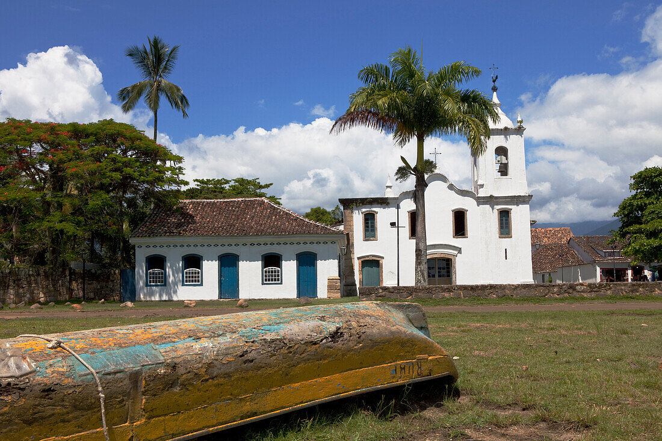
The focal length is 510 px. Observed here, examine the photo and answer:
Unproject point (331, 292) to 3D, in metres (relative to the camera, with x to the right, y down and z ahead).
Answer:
(0.04, 3.31, 23.50)

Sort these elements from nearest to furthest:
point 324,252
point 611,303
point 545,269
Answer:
point 611,303, point 324,252, point 545,269

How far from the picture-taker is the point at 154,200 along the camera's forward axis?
84.0 feet

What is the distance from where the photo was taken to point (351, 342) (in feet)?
12.3

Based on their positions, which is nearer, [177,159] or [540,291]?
[540,291]

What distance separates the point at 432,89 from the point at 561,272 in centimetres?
3341

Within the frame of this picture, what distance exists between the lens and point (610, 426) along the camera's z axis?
3.58 m

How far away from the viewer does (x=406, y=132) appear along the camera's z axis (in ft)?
63.6

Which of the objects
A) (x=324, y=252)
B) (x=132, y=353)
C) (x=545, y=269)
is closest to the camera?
(x=132, y=353)

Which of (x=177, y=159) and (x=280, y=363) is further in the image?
(x=177, y=159)

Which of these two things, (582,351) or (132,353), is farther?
(582,351)

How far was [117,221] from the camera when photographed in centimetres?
2353

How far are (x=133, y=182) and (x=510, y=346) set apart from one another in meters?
21.2

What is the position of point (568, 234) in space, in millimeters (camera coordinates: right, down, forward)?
(23093, 1405, 49469)

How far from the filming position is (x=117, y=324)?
11.7 metres

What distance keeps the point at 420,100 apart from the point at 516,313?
8.99m

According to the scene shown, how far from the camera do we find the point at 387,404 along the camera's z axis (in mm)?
4027

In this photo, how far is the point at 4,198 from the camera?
66.7 feet

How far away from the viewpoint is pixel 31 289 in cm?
2177

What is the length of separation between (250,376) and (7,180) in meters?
22.9

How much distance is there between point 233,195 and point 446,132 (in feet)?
76.1

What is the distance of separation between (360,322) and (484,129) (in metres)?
16.5

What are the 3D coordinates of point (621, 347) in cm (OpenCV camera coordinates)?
(396, 173, 693)
